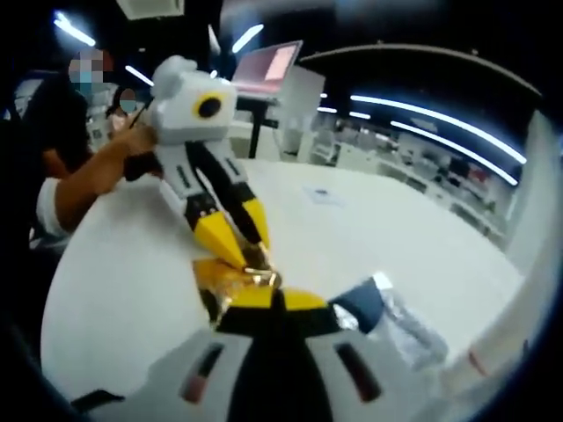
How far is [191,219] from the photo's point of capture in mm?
130

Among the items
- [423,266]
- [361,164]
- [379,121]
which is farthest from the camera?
[379,121]

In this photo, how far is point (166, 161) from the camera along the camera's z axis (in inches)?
5.35

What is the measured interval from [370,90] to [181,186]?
5129 mm

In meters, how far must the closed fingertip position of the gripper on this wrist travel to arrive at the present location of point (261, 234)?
0.051

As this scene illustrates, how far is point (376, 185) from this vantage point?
21.66 inches

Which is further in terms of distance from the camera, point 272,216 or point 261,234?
point 272,216

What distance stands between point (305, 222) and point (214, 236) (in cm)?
13.1

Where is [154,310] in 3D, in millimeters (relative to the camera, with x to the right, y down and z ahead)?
(-81, 67, 85)

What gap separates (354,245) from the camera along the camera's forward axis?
8.06 inches

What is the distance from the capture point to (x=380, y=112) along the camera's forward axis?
392.6 centimetres

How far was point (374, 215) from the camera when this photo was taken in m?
0.304

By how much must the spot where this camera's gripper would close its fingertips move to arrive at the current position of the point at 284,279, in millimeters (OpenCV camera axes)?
(-7, 2, 13)

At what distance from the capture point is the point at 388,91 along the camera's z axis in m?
3.180

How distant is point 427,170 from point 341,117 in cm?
280.9

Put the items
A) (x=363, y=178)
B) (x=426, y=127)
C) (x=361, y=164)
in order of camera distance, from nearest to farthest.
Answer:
(x=363, y=178), (x=361, y=164), (x=426, y=127)

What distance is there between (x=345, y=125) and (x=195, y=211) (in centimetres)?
532.7

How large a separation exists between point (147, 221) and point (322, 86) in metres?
5.119

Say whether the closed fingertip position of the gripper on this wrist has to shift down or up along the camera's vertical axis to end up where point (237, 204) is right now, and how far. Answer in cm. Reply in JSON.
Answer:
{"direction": "up", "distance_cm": 5.8}

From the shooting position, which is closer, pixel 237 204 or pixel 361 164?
pixel 237 204

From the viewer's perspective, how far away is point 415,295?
13.6 cm

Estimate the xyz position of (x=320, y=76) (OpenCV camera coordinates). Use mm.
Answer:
(1071, -3406, 3823)

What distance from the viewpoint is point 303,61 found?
356.7cm

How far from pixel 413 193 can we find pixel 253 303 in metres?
0.797

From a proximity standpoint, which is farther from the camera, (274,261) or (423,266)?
(423,266)

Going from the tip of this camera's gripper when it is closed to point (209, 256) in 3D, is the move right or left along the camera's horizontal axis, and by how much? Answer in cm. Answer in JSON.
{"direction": "left", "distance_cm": 7.1}

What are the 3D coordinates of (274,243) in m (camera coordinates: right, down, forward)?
(-0.005, 0.036, 0.181)
